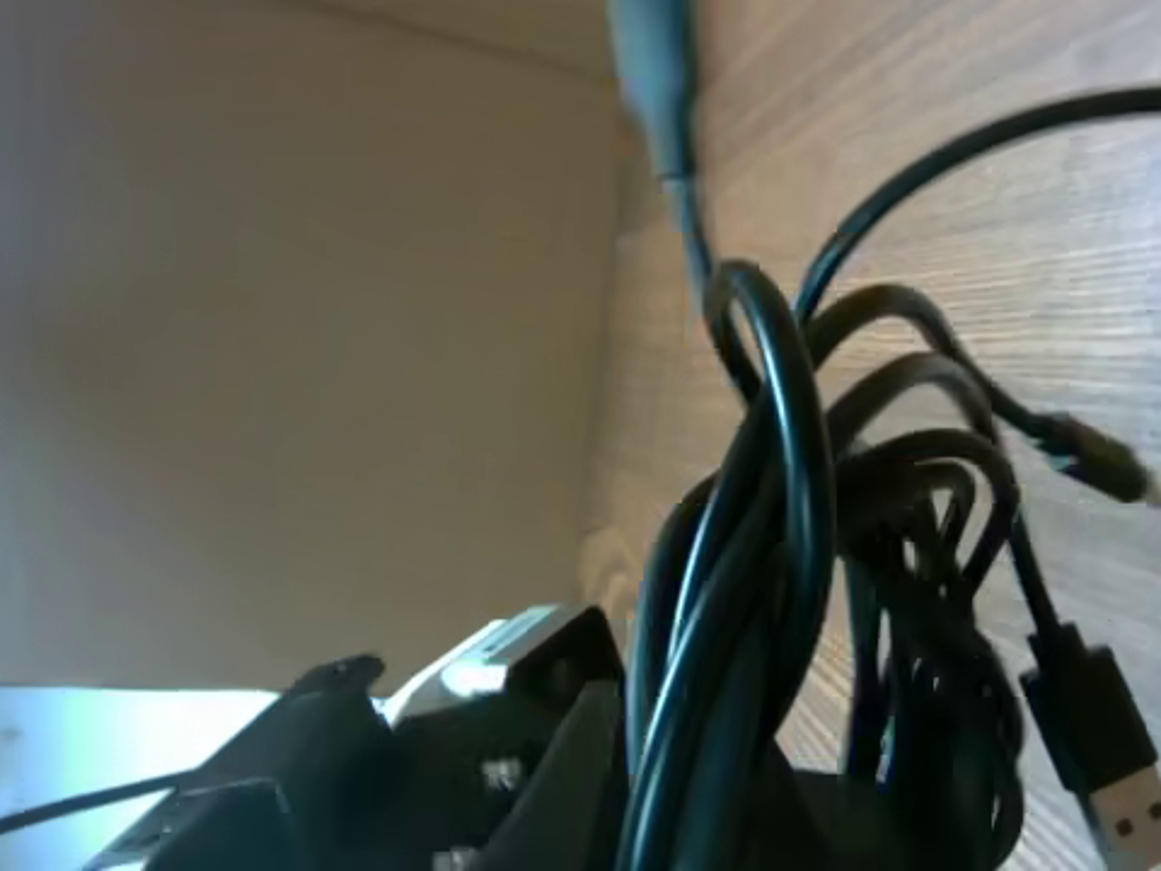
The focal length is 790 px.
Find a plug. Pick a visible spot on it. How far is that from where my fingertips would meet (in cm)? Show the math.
Where the fingertips would meet: at (672, 721), depth ≈ 9.5 cm
Plug: at (1087, 717), depth ≈ 11.9 cm
Ahead = object depth − fingertip depth = 11.9 − 9.5 = 2.4 cm
Right of the fingertips ≈ 6.3 cm
Down from the fingertips ≈ 0.9 cm
Straight-line distance = √(ahead² + right² + down²) = √(2.4² + 6.3² + 0.9²) = 6.8 cm
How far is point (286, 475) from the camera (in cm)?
76.7
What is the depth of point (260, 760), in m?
0.12
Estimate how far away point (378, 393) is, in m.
0.77
